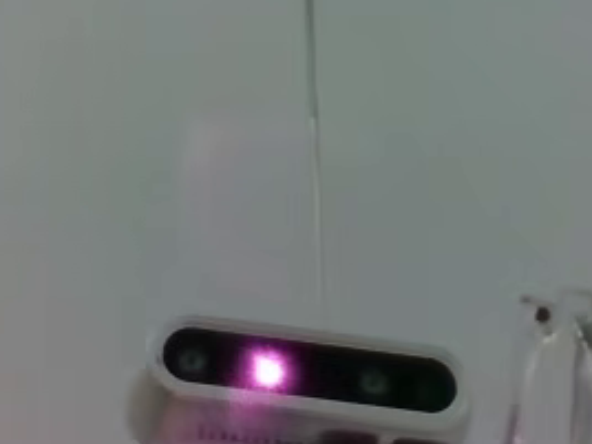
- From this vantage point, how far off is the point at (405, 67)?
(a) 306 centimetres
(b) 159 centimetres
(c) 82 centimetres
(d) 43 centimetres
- (c) 82 centimetres
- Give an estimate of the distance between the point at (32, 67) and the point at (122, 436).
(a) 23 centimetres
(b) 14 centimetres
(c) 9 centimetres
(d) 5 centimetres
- (a) 23 centimetres
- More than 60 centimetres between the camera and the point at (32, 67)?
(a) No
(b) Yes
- (b) Yes
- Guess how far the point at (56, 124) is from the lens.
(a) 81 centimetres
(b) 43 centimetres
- (a) 81 centimetres
